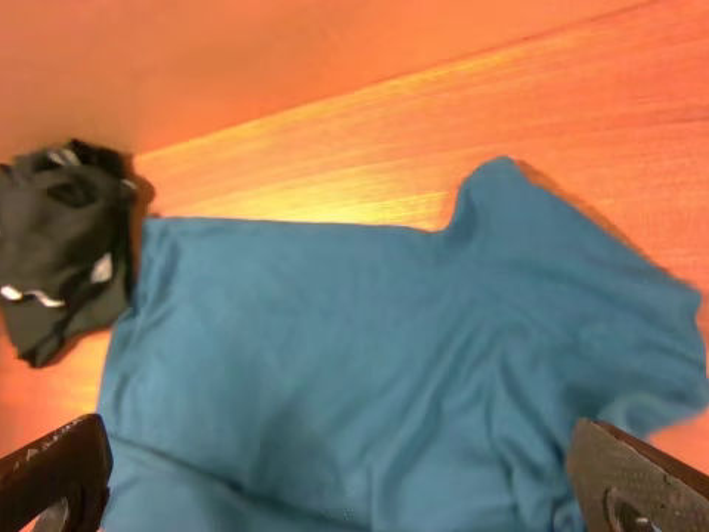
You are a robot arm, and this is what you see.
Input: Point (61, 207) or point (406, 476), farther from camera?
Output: point (61, 207)
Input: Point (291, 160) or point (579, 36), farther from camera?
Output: point (291, 160)
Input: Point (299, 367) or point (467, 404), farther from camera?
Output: point (299, 367)
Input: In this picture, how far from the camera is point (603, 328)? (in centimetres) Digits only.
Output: 35.6
